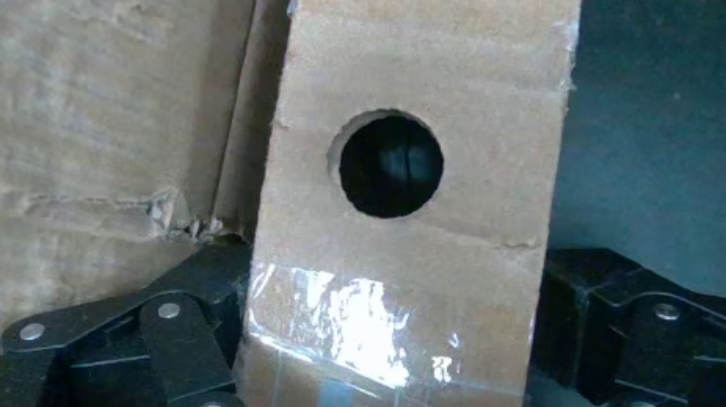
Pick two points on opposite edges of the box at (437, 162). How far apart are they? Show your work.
Real span ≈ 5.2 cm
Opposite edges: (271, 138), (552, 180)
Apparent span = sqrt((552 - 271)^2 + (180 - 138)^2) = 284 px
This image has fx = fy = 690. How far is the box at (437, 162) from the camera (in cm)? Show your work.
Depth = focal length * real span / apparent span = 690 * 5.2 / 284 = 12.6 cm
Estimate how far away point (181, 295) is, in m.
0.121
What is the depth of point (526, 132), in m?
0.121
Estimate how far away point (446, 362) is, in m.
0.120
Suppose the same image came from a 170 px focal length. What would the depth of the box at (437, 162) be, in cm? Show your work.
Depth = focal length * real span / apparent span = 170 * 5.2 / 284 = 3.1 cm
